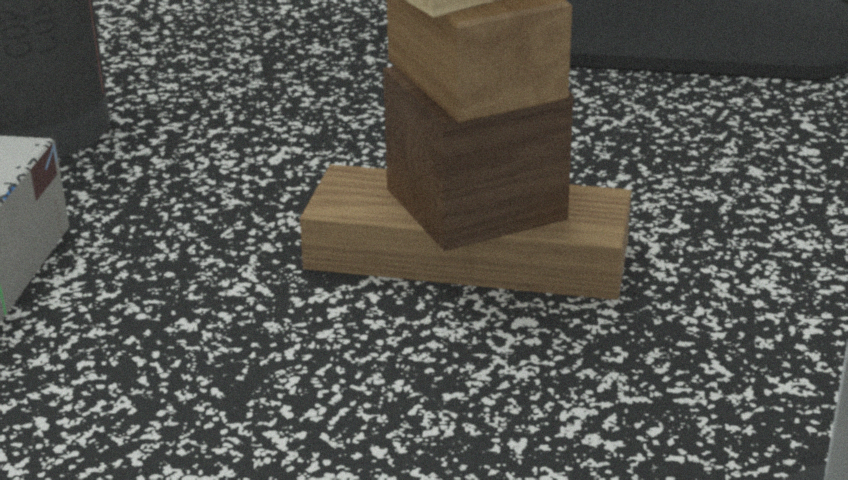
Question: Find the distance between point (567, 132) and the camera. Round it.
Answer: Somewhere near 47 cm.

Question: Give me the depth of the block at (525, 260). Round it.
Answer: About 49 cm.

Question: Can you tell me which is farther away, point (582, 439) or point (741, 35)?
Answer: Point (741, 35) is further.

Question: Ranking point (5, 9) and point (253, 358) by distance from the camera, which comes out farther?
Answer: Point (5, 9) is further.

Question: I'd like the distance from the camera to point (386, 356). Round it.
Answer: Roughly 46 cm from the viewpoint.

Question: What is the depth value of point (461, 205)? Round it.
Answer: Its depth is about 47 cm.

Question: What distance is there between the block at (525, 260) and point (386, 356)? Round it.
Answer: Straight line: 6 cm.

